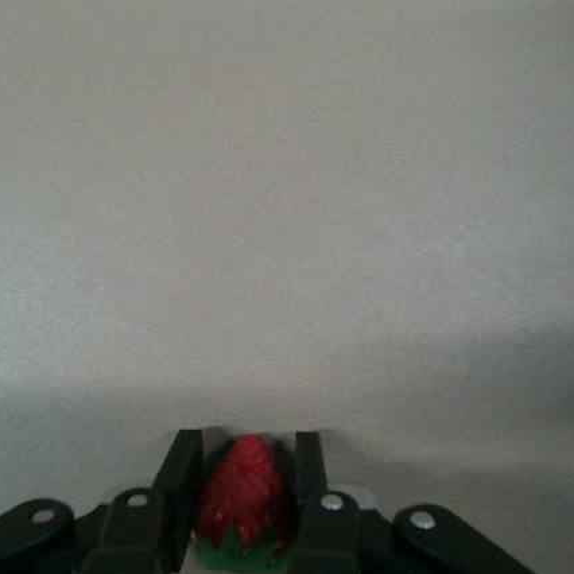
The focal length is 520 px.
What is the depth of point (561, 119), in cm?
17.1
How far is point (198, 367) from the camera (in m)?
0.163
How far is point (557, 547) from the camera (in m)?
0.156
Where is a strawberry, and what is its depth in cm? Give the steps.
Position in the image: (244, 501)
Endpoints: (244, 435), (244, 554)
Apparent span = 554 - 435 = 119 px
Real span: about 3.2 cm
Depth = focal length * real span / apparent span = 520 * 3.2 / 119 = 14.0 cm
